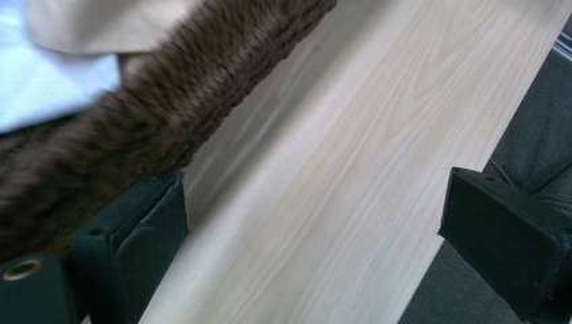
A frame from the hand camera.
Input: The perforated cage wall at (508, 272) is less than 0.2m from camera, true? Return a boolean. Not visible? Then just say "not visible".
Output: not visible
